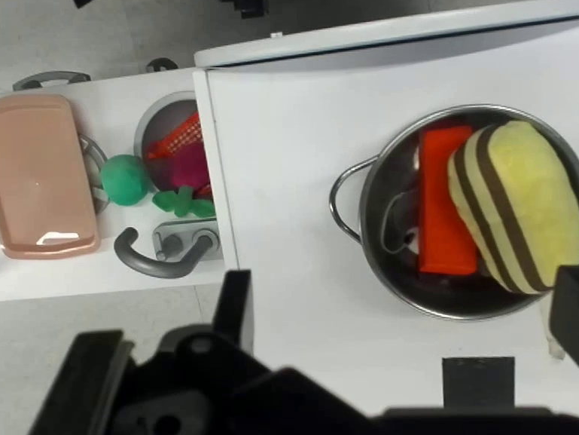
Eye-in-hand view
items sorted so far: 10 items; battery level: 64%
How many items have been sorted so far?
10 items
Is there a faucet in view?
Yes, a grey one.
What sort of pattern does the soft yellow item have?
It has dark brown stripes running across it.
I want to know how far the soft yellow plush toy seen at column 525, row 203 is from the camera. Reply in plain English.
Depth: 269 millimeters.
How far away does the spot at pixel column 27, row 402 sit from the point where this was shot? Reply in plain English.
It's 1526 millimeters away.
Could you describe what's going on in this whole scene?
A camera looks down on a white surface that resembles a play kitchen, with a metal pot holding a few colourful items on the right. On the left are a small sink area, a pinkish tray and some more colourful objects. Dark gripper parts show along the bottom and right edges.
